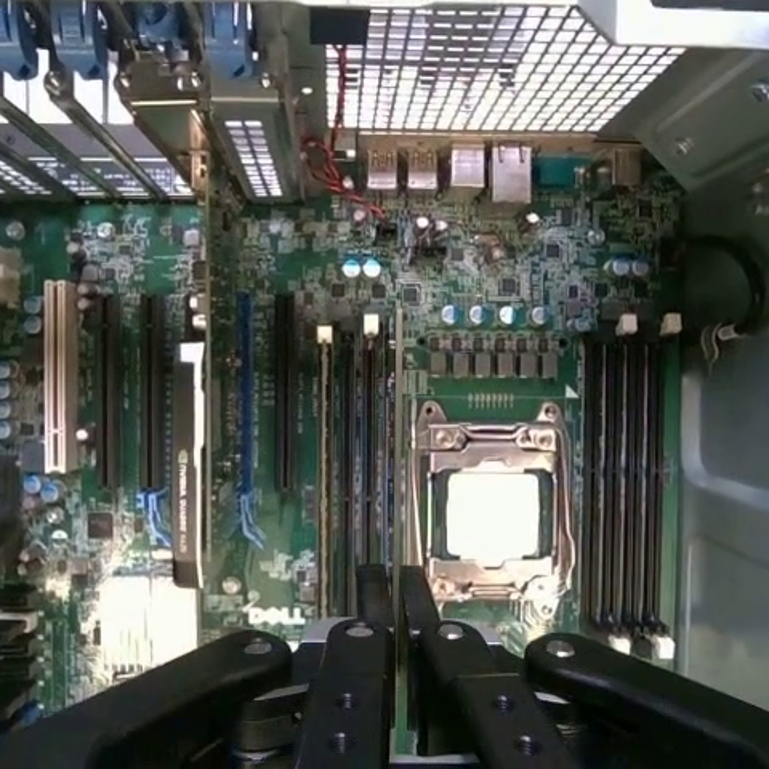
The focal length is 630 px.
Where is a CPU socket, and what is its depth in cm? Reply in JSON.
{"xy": [492, 481], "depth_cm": 29.1}
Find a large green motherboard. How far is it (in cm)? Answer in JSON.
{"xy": [378, 343], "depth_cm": 29.0}
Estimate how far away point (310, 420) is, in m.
0.295
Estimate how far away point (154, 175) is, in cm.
25.5
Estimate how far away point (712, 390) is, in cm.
28.1
